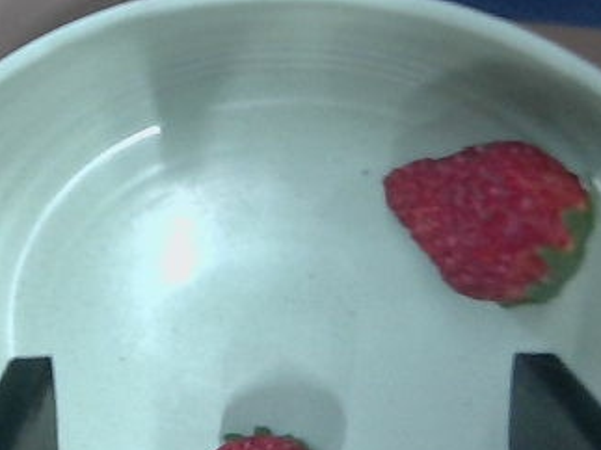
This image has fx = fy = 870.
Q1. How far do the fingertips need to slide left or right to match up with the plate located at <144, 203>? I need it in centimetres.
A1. 2.8 cm left

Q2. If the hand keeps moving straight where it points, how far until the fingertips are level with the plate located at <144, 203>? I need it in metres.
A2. 0.033 m

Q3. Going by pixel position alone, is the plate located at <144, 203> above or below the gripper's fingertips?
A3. above

